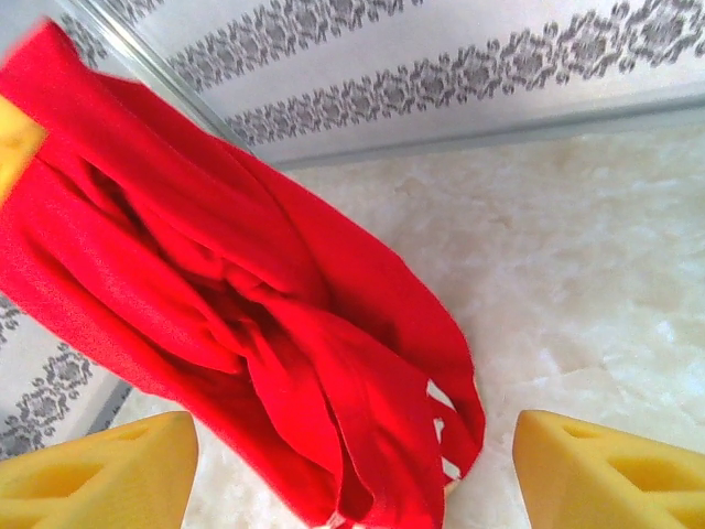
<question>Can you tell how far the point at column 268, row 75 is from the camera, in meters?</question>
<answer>The point at column 268, row 75 sits about 0.654 m away.</answer>
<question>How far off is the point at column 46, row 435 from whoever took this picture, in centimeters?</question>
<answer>Around 66.2 cm.</answer>
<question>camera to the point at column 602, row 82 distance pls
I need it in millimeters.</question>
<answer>447 mm from the camera.</answer>
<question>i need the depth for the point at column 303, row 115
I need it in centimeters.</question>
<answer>69.8 cm or so.</answer>
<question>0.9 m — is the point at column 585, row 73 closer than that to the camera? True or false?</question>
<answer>True</answer>
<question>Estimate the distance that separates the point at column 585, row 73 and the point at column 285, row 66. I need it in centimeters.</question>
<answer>About 39.2 cm.</answer>
